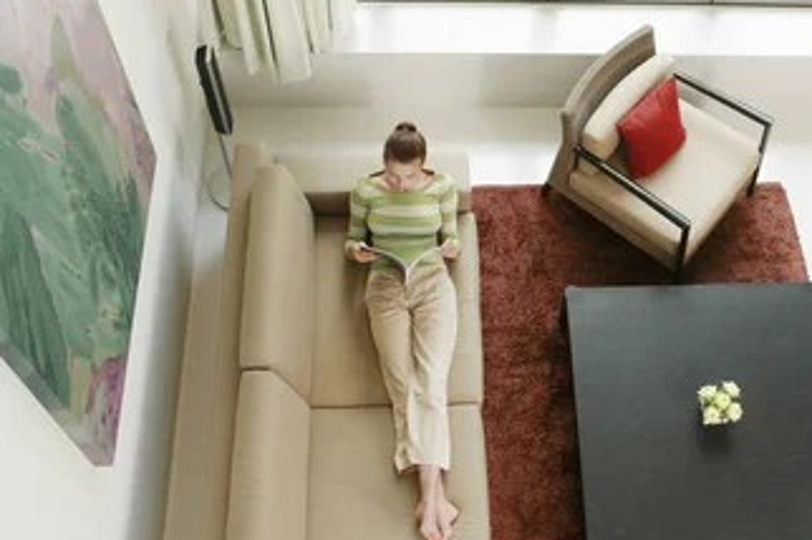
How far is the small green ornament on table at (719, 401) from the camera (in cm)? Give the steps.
Edge pixels: (697, 403), (743, 403)
Actual span: about 16.8 cm
Span in the image = 743 - 697 = 46 px
Focal length: about 1080 px
Distance = focal length * actual span / span in the image = 1080 * 16.8 / 46 = 394.4 cm
